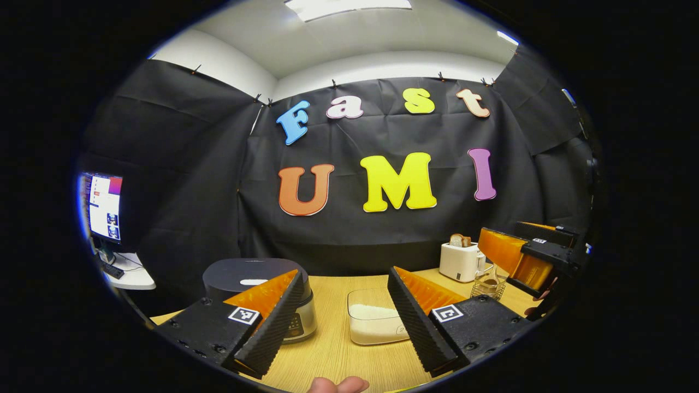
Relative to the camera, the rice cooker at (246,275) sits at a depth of 25.5 centimetres.
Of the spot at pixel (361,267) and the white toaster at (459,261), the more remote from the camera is the spot at pixel (361,267).
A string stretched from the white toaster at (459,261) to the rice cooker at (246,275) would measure 63.3 centimetres.
